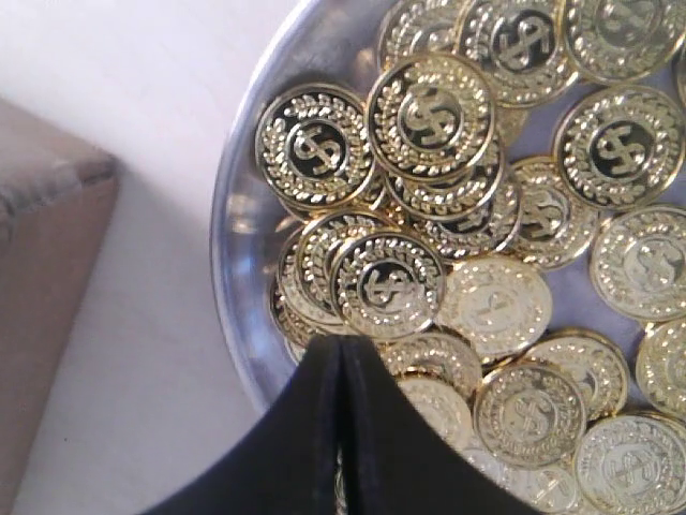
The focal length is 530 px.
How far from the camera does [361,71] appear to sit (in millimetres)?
142

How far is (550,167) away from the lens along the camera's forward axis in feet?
0.487

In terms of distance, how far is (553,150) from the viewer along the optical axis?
0.479ft

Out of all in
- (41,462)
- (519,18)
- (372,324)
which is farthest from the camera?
(41,462)

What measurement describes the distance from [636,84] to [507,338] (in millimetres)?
78

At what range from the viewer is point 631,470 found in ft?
0.534

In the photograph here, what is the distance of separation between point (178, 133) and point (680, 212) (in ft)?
0.478

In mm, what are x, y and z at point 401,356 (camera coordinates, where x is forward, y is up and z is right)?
(160, -37, 18)

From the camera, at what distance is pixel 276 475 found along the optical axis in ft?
0.216

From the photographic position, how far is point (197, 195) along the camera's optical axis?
0.165 m

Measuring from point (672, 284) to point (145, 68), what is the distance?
6.48 inches

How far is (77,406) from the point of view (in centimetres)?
19.1

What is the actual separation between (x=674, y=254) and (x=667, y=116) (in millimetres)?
39

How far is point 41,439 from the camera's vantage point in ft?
0.648

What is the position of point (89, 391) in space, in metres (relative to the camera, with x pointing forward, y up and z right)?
(0.189, -0.056, -0.089)

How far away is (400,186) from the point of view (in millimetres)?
148

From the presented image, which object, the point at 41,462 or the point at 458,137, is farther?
the point at 41,462

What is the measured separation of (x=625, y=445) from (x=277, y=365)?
0.358 ft

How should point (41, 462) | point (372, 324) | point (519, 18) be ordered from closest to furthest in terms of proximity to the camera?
1. point (519, 18)
2. point (372, 324)
3. point (41, 462)

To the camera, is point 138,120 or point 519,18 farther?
point 138,120

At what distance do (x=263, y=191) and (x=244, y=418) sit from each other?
0.276 feet

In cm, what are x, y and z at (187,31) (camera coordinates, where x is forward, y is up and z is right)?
(15.2, 5.8, -4.4)
